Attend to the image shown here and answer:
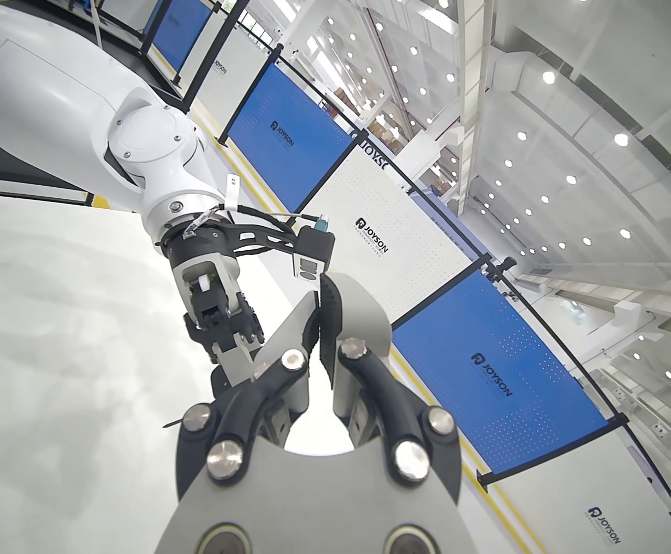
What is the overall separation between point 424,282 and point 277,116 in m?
1.679

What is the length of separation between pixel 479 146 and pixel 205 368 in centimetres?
711.8

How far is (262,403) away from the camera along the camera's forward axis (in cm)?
6.8

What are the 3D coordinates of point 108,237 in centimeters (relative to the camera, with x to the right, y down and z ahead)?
(-36.2, -5.1, 41.9)

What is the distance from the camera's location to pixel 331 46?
212.44 inches

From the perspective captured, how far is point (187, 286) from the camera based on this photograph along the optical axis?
0.201 meters

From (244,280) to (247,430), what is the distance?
56.2 centimetres

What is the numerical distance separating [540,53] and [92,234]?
19.145ft

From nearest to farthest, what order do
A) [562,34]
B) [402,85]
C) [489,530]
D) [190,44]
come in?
[489,530]
[190,44]
[562,34]
[402,85]

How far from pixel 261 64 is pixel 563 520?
4356 mm

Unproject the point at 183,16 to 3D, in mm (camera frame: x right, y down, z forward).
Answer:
(-1149, -2069, 1941)

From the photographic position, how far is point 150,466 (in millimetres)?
272

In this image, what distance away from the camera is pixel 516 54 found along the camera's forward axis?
3.672m

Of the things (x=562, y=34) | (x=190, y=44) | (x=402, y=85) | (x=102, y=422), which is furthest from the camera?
(x=402, y=85)

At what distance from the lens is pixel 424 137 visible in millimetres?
4914

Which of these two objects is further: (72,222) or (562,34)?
(562,34)

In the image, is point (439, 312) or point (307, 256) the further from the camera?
point (439, 312)

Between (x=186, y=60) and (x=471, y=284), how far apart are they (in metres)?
2.817

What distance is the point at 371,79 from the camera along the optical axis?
226.72 inches

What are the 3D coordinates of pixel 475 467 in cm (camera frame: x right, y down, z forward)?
(128.9, 170.2, 205.2)

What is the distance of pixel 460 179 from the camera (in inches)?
238.23

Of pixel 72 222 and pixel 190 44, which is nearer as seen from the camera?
pixel 72 222

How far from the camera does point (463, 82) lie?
402.8cm
